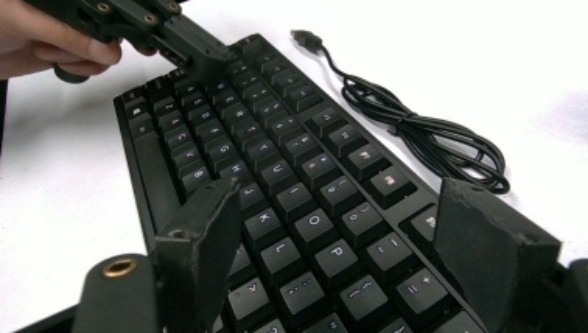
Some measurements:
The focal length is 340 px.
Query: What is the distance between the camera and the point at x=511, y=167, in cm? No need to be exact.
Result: roughly 17cm
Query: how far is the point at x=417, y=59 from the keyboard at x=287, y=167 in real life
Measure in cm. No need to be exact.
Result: roughly 15cm
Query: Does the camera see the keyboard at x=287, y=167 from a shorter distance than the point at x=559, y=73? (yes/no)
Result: yes
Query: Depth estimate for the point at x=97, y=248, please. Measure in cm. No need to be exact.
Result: roughly 19cm
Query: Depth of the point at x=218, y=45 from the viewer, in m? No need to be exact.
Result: roughly 0.22m
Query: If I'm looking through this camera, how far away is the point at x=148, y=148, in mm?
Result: roughly 212mm
